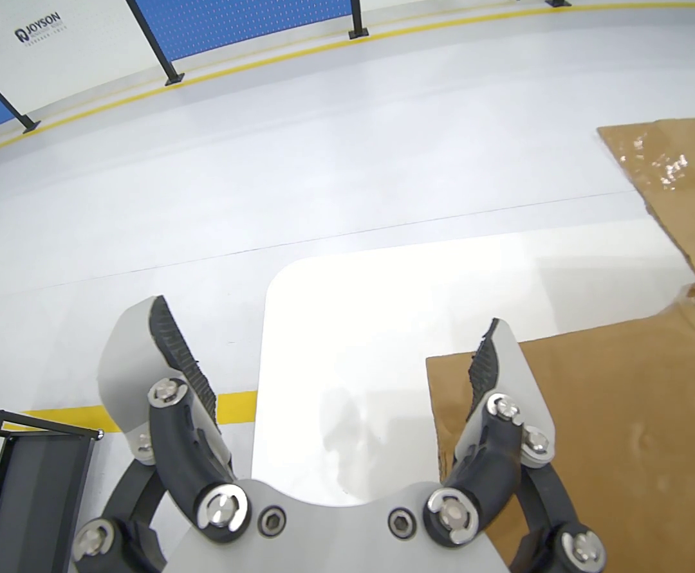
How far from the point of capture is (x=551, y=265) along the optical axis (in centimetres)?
32.2

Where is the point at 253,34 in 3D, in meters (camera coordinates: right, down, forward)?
(-0.680, -1.827, 2.234)

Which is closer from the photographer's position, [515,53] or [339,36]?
[515,53]

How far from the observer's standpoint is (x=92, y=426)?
989 mm

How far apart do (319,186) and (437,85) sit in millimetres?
1008

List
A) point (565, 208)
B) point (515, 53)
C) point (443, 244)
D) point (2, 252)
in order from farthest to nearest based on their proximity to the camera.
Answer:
point (515, 53), point (2, 252), point (565, 208), point (443, 244)

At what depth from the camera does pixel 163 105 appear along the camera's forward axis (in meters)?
2.17

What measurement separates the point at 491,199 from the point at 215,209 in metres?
1.24

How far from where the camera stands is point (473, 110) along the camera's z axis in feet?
5.45

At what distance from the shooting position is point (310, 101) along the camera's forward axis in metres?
1.90

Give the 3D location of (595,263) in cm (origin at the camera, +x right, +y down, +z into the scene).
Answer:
(25.4, -2.3, 31.8)

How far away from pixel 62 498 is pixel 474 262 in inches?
52.92

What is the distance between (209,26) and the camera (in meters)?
2.15

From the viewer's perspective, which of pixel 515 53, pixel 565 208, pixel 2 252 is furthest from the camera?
pixel 515 53

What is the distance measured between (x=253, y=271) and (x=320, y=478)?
1.08m

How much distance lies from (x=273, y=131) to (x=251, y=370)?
140.1 centimetres

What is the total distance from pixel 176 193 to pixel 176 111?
915 millimetres

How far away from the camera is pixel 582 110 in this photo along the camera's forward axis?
1567 mm

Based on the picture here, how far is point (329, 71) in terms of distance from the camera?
6.856 feet

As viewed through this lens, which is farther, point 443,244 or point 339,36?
point 339,36

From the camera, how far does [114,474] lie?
89.5 centimetres

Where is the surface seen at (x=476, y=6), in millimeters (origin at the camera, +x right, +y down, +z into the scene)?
(949, -2059, 2295)

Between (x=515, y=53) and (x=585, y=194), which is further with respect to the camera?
(x=515, y=53)
